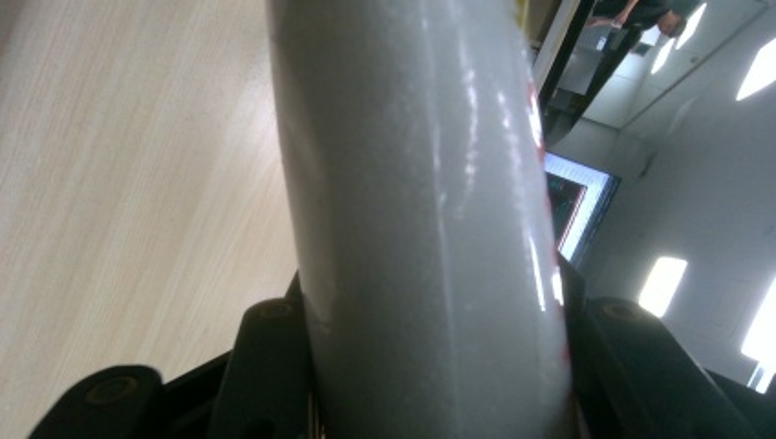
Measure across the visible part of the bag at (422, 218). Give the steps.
True size ≈ 4.3 cm
Edge pixels: (296, 235), (546, 202)
Size in the image = √((546 − 296)² + (235 − 202)²) = 252 px
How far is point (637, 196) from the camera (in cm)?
378.4
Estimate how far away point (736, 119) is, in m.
3.135
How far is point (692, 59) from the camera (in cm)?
372.1
